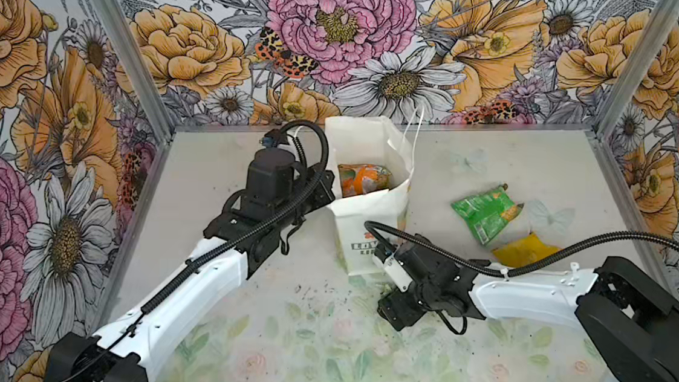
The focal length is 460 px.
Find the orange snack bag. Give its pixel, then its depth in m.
(354, 179), 0.962 m
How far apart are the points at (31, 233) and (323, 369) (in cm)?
55.7
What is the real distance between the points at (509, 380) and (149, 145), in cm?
100.9
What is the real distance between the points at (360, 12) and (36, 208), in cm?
72.9
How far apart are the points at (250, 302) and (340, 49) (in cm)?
60.1
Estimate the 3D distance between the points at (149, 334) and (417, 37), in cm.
84.4
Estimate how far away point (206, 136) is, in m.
1.263
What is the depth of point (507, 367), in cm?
84.7
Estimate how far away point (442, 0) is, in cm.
99.6
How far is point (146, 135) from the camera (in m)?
1.190
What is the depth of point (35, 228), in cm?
78.4
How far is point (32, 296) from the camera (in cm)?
78.1
